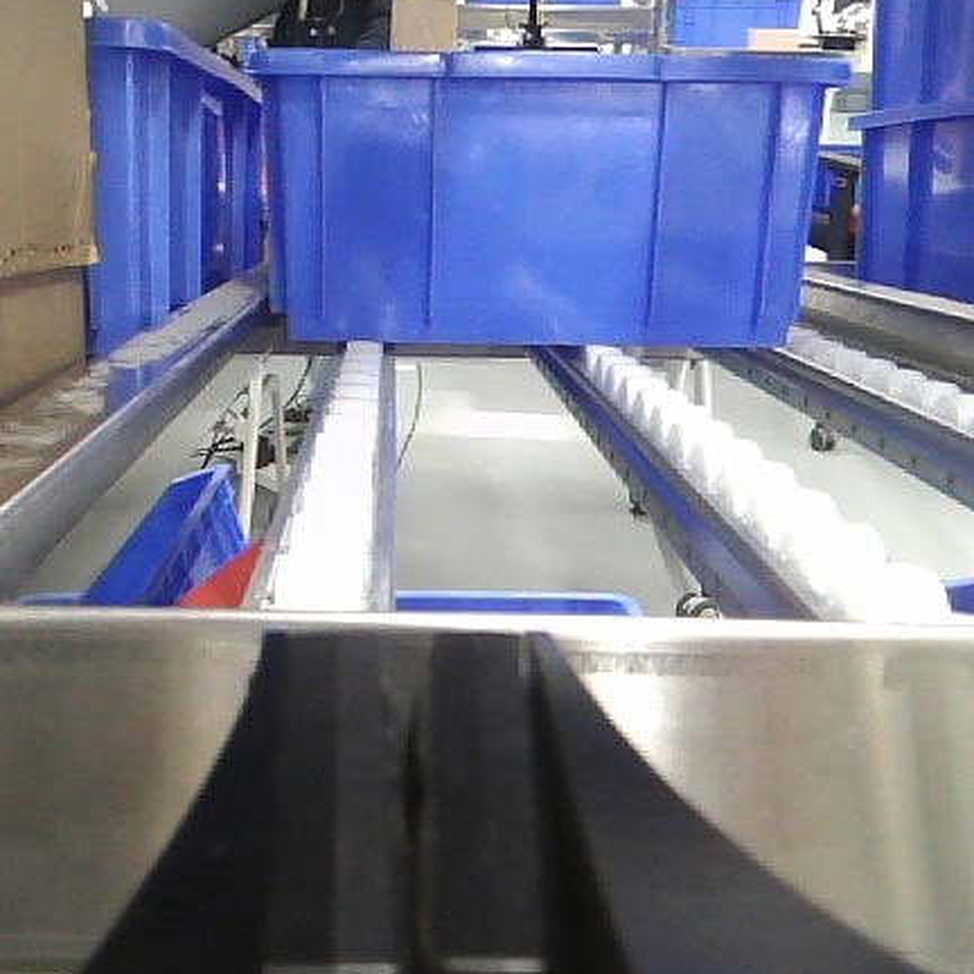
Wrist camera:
Figure out the length of the large blue plastic crate. Answer: 33.0 centimetres
Grasp planning: width of the large blue plastic crate? Answer: 17.6 centimetres
Find the depth of the large blue plastic crate. Answer: 66.9 centimetres
